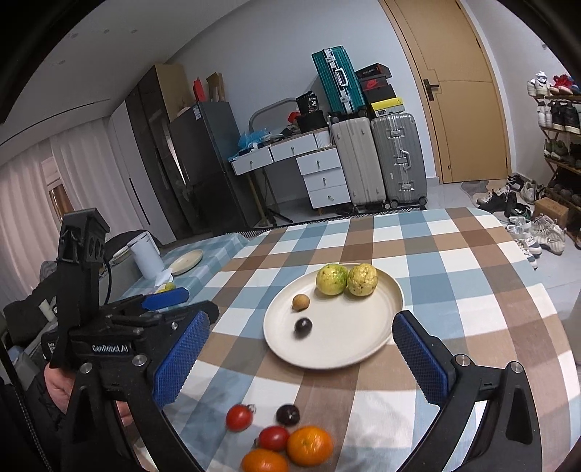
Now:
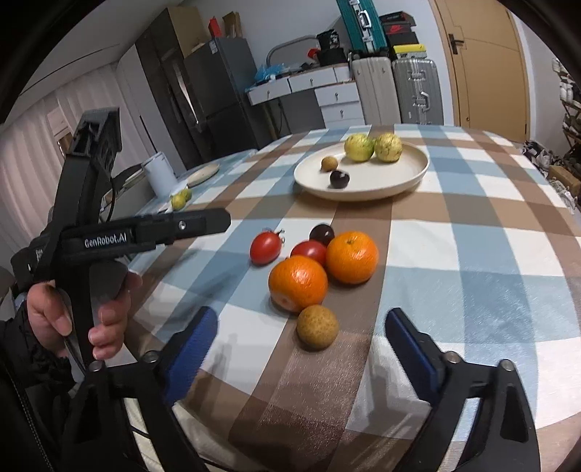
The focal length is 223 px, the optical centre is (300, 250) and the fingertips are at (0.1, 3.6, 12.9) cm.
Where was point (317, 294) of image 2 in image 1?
out of view
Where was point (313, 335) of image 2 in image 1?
out of view
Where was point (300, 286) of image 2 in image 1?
out of view
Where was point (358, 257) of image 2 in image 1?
[312, 454]
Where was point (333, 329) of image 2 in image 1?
out of view
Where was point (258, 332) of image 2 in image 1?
out of view
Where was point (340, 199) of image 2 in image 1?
[307, 367]
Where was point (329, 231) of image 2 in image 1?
[294, 411]
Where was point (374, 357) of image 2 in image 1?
out of view
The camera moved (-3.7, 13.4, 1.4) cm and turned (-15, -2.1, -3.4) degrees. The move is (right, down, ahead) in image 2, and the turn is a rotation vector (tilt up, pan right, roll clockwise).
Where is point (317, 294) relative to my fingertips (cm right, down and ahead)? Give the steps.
In image 1: out of view, so can't triangulate
Depth by eye ≈ 15.5 cm
Right of the camera = (x - centre x) × depth / focal length = (317 - 300) × 15.5 / 223 = 1.2 cm
Down from the camera = (y - centre y) × depth / focal length = (294 - 250) × 15.5 / 223 = 3.1 cm
Offset = (right, down, depth) - fingertips = (1.2, 3.1, 15.5) - (0.1, 3.6, 12.9) = (1.1, -0.5, 2.6) cm
Would closing now pinch that exact spot? no
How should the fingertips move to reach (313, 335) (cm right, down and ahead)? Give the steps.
In image 1: out of view, so can't triangulate
Depth by eye ≈ 13.3 cm
Right of the camera ≈ 0.8 cm
Down from the camera ≈ 5.3 cm
Offset = (right, down, depth) - fingertips = (0.8, 5.3, 13.3) - (0.1, 3.6, 12.9) = (0.7, 1.7, 0.4) cm
Would closing now pinch that exact spot? maybe
